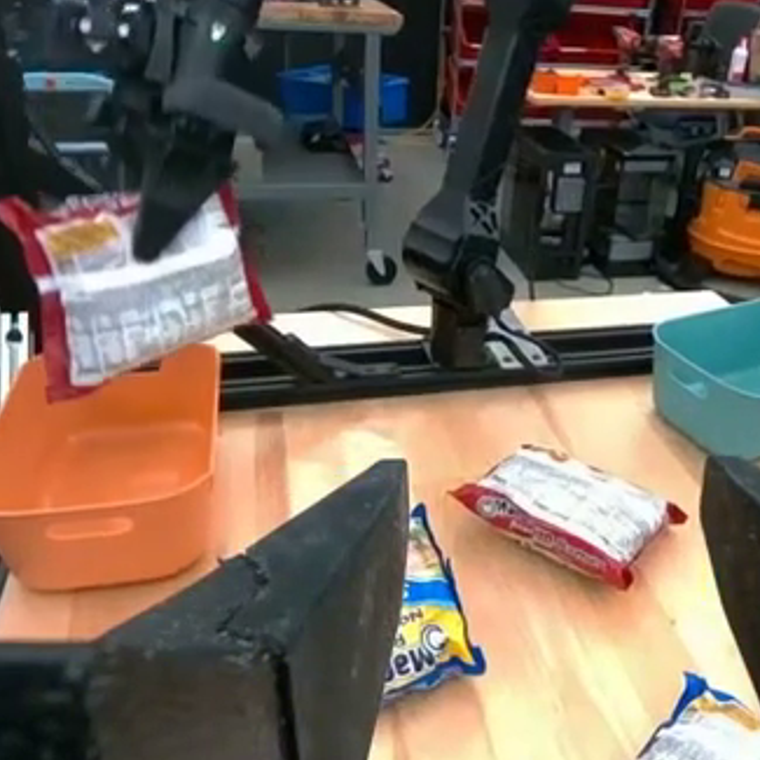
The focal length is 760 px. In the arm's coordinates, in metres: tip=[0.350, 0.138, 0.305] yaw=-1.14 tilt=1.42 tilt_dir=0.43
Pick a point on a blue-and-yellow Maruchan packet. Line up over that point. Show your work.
Blue-and-yellow Maruchan packet: pixel (438, 655)
Going straight down, the gripper lands: below the image
Gap right in the image ≈ -0.029 m
Gap up in the image ≈ 0.205 m
Image right, in the arm's axes = (cos(yaw), sin(yaw)) = (cos(-1.14), sin(-1.14)) = (0.418, -0.909)
Image up, in the arm's axes = (-sin(yaw), cos(yaw)) = (0.909, 0.418)
Move = gap right × image right + gap up × image up = -0.029 × (0.418, -0.909) + 0.205 × (0.909, 0.418) = (0.174, 0.112) m
Target = tip + move = (0.350, 0.138) + (0.174, 0.112) = (0.524, 0.250) m
Distance to move = √(0.174² + 0.112²) = 0.207 m
Already lined up (within 0.02 m)? 0.207 ≥ 0.02, so no
